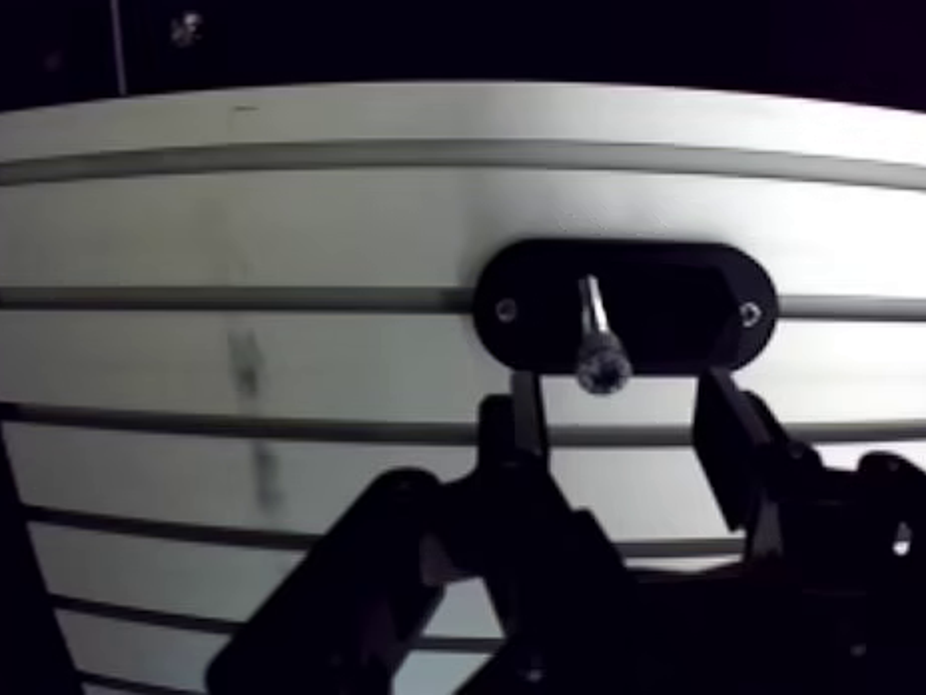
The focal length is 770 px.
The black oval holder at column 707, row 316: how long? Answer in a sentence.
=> Lengthwise, the black oval holder at column 707, row 316 comes in at around 10.5 cm.
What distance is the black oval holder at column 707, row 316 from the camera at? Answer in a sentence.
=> Looking through the camera, the black oval holder at column 707, row 316 is about 24.9 cm away.
